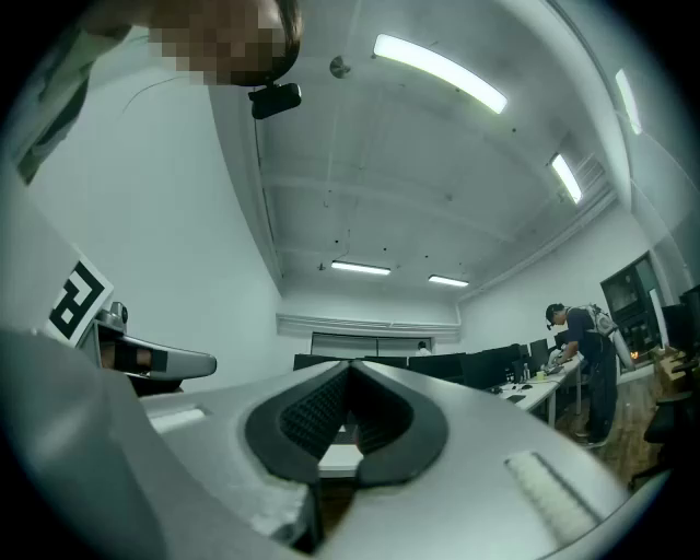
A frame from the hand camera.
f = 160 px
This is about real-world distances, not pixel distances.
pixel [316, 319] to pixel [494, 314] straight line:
4.5 m
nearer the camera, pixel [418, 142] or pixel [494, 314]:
pixel [418, 142]
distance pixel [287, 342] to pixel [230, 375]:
2.4 m
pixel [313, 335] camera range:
4.1 m
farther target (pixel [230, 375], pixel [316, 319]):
pixel [316, 319]
